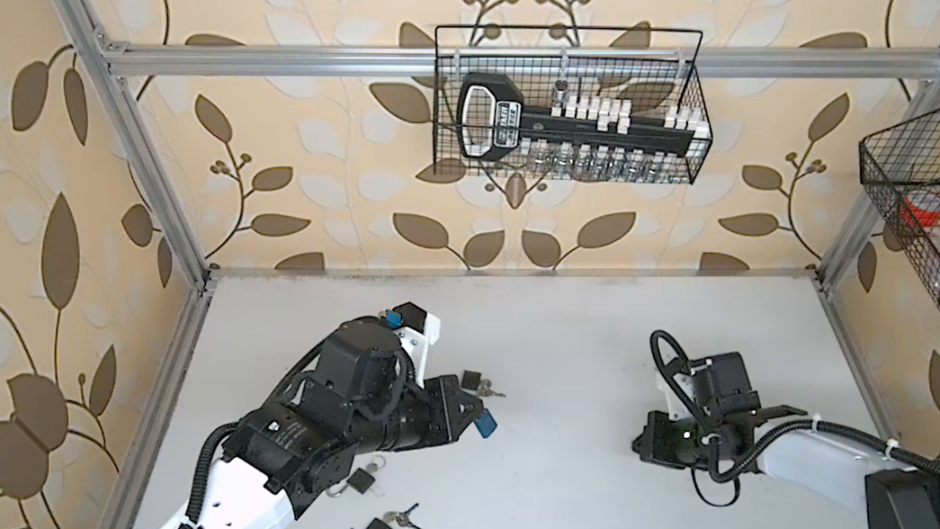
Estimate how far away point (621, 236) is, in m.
1.205
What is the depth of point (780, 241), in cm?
120.0
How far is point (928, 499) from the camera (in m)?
0.523
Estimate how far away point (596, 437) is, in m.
0.992
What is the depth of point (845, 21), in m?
0.911
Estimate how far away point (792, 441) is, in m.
0.635
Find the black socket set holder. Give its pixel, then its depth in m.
(495, 119), 0.858 m
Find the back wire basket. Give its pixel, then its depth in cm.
(512, 104), 84.0 cm
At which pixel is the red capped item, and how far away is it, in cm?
(919, 206), 89.2 cm
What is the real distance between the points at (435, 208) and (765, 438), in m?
0.698
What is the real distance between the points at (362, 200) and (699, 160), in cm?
55.9
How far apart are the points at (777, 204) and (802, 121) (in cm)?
15.2
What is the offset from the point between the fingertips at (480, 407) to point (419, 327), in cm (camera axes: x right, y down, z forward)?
-6.3, -8.8, -5.5
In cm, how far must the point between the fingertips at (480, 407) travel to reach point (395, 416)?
14.7
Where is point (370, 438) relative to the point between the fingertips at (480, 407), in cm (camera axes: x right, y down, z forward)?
-10.1, 1.3, -14.2
